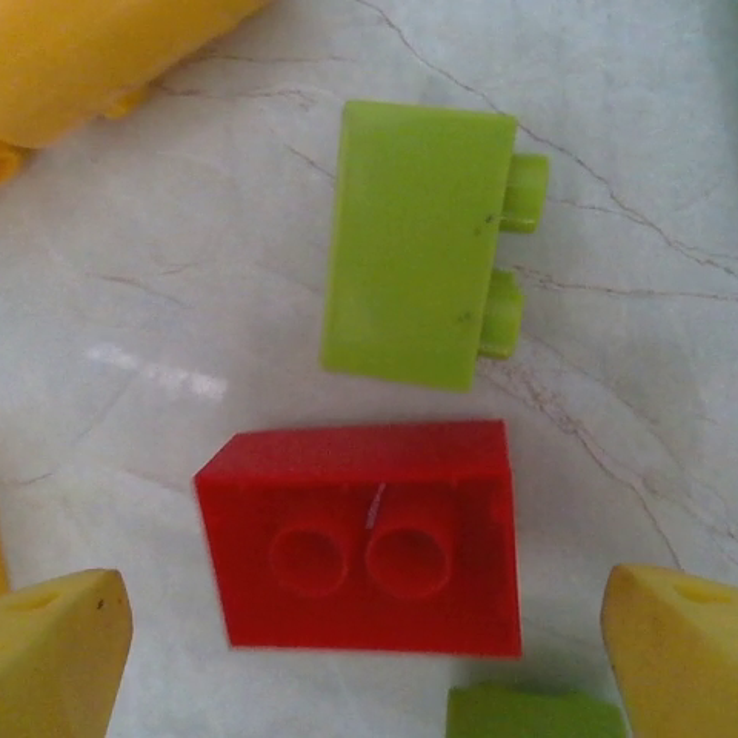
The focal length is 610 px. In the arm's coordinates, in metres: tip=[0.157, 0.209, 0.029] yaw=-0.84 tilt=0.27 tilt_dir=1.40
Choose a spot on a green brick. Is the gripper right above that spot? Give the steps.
Green brick: pixel (434, 180)
Where the gripper would land: (367, 583)
Error right in the picture ≈ 0.010 m
Error up in the picture ≈ 0.061 m
Picture right, in the arm's axes = (cos(yaw), sin(yaw)) = (cos(-0.84), sin(-0.84)) = (0.667, -0.745)
Picture up, in the arm's axes = (-sin(yaw), cos(yaw)) = (0.745, 0.667)
Move = error right × picture right + error up × picture up = 0.010 × (0.667, -0.745) + 0.061 × (0.745, 0.667) = (0.052, 0.033) m
New position = tip + move = (0.157, 0.209) + (0.052, 0.033) = (0.209, 0.242) m
Length of the move = √(0.052² + 0.033²) = 0.062 m
Lined up (within 0.02 m)? 0.062 ≥ 0.02, so no
